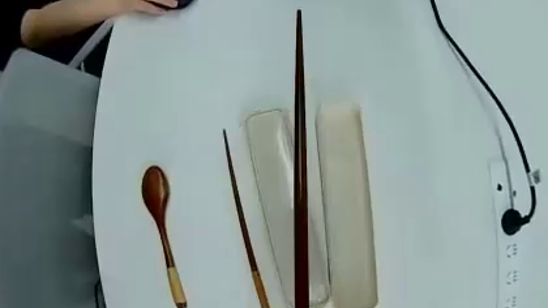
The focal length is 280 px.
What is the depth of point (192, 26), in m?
0.35
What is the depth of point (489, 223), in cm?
31.0
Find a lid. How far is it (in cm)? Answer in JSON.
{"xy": [346, 204], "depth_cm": 30.4}
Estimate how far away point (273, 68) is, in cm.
33.9
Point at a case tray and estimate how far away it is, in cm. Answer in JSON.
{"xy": [270, 189], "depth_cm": 32.1}
